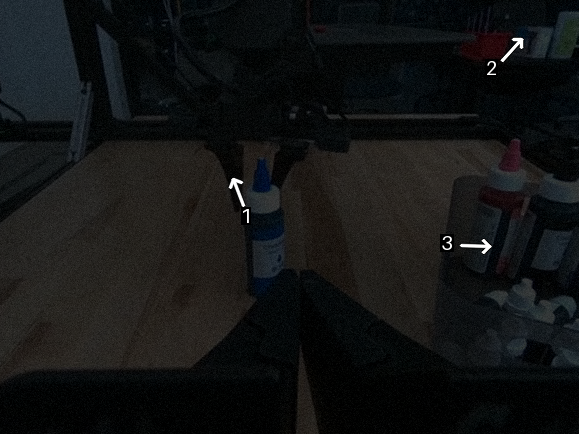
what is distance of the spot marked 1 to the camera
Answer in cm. 40.6 centimeters.
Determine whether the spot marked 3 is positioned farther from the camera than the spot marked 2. No
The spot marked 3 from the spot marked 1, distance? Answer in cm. Estimated: 24.4 centimeters.
